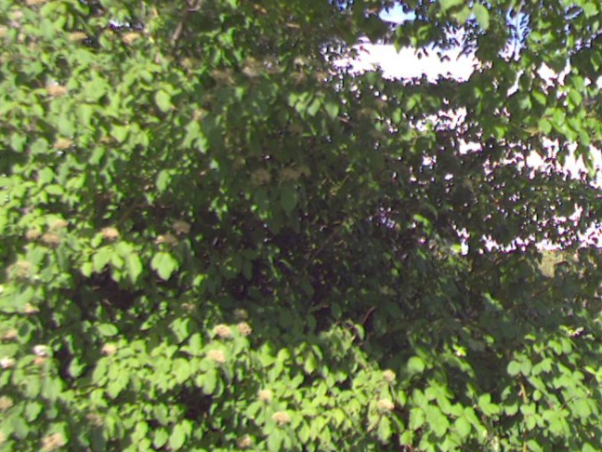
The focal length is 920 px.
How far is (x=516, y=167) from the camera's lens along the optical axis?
221 inches

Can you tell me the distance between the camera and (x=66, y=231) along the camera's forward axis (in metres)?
3.03

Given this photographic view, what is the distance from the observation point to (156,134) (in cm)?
229

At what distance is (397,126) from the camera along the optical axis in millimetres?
2930

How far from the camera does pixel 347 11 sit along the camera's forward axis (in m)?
3.84

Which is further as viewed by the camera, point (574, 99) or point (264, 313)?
point (264, 313)

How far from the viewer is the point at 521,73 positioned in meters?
2.32

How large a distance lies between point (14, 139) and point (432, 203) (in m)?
2.23

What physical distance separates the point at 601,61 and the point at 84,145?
1.40 m

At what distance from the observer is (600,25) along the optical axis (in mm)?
2365

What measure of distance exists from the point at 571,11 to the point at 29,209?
1555mm

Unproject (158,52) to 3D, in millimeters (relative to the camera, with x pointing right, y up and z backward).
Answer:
(-398, 483, -2745)

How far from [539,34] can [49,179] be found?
1374mm

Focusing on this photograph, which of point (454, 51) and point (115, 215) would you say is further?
point (115, 215)

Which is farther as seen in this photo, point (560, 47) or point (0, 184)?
point (0, 184)

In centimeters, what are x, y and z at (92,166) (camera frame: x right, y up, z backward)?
(-50, 15, -239)

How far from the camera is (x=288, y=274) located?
3.82 m

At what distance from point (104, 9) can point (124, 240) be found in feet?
2.61

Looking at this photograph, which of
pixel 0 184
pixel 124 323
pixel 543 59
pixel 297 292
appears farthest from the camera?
pixel 124 323

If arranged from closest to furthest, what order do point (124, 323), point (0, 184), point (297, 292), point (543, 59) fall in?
point (543, 59), point (0, 184), point (297, 292), point (124, 323)

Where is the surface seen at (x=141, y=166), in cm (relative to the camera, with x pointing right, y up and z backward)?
(-43, 16, -264)

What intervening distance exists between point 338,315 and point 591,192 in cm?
168

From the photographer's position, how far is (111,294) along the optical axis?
3.55 meters
